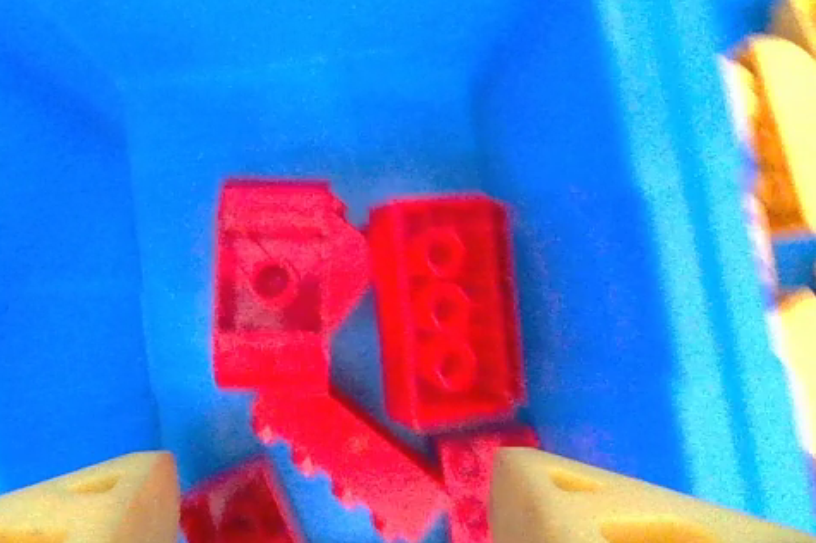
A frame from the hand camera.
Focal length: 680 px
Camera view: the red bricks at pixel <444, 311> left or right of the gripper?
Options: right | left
right
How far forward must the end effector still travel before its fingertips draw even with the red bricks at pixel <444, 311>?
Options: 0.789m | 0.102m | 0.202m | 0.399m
0.102m
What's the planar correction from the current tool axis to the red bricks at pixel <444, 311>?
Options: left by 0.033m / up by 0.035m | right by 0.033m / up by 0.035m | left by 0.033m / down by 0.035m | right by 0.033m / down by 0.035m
right by 0.033m / down by 0.035m
